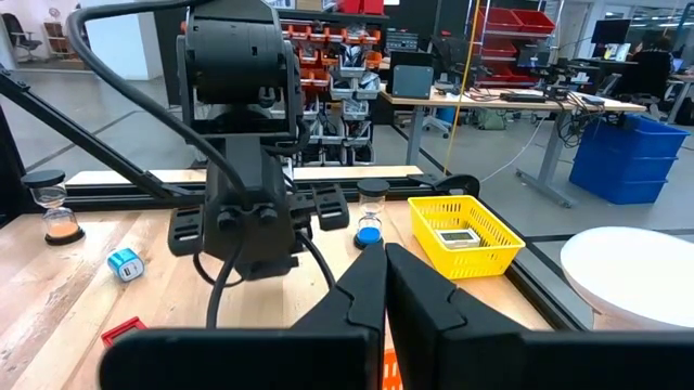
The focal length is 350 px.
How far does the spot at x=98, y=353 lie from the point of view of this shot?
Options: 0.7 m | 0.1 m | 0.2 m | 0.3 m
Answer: 0.3 m
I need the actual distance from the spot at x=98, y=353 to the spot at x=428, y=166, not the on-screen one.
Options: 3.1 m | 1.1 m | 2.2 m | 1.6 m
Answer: 3.1 m
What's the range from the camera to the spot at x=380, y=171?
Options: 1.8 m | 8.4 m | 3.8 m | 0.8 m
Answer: 0.8 m
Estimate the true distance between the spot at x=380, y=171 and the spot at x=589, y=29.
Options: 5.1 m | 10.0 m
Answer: 5.1 m
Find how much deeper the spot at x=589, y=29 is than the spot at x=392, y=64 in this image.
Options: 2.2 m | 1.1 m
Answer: 2.2 m
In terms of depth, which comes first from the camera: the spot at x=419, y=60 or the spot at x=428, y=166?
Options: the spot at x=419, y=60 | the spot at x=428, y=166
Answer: the spot at x=419, y=60
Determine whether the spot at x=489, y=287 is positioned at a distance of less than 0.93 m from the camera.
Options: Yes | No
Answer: Yes
